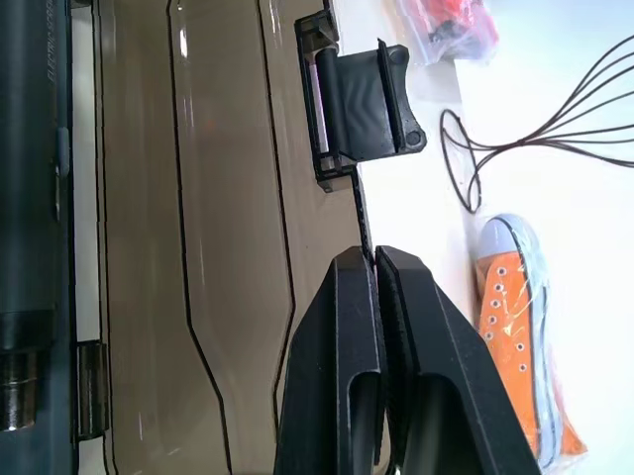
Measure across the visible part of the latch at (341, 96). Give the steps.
Actual span ≈ 2.9 cm
Edges: (305, 104), (405, 84)
Span in pixels = sqrt((405 - 305)^2 + (104 - 84)^2) = 102 px
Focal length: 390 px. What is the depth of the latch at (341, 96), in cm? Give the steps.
Depth = focal length * actual span / span in pixels = 390 * 2.9 / 102 = 11.1 cm
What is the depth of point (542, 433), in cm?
34.3
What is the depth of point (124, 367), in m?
0.151
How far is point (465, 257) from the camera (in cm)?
44.4
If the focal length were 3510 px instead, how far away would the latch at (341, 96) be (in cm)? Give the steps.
Depth = focal length * actual span / span in pixels = 3510 * 2.9 / 102 = 99.8 cm
